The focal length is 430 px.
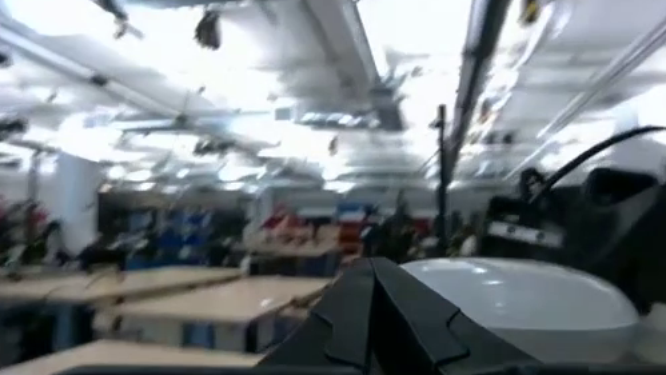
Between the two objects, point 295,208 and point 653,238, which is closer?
point 653,238

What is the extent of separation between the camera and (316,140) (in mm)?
5400

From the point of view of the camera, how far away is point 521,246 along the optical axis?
1.010 feet

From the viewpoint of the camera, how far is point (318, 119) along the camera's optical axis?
5.125 metres

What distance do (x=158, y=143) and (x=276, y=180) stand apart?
1.496 meters

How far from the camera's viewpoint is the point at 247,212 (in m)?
5.331

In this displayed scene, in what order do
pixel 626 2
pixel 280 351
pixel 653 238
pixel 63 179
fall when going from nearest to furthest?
pixel 280 351 → pixel 653 238 → pixel 626 2 → pixel 63 179

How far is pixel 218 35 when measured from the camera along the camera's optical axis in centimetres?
375.9

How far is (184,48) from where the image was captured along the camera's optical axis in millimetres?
3913

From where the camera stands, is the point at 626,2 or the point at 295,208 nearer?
the point at 626,2

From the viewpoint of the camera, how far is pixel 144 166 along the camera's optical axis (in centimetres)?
518.5

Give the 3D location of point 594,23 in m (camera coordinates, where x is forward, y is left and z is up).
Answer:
(3.279, -1.983, 1.244)

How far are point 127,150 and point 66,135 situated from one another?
25.16 inches

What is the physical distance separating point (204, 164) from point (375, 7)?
9.890ft

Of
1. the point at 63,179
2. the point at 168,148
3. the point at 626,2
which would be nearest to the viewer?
the point at 626,2

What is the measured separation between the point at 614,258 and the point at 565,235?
0.036 metres

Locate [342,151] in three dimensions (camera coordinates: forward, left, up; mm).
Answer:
(5465, -116, 449)

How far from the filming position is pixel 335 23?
3.583m

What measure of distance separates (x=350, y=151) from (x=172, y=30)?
254.0 cm

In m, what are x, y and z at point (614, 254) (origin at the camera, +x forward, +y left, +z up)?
(0.257, -0.170, -0.040)

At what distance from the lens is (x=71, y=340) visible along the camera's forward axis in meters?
2.197

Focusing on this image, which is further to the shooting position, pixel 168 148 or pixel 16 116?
pixel 168 148

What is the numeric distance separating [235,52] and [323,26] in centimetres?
92.2
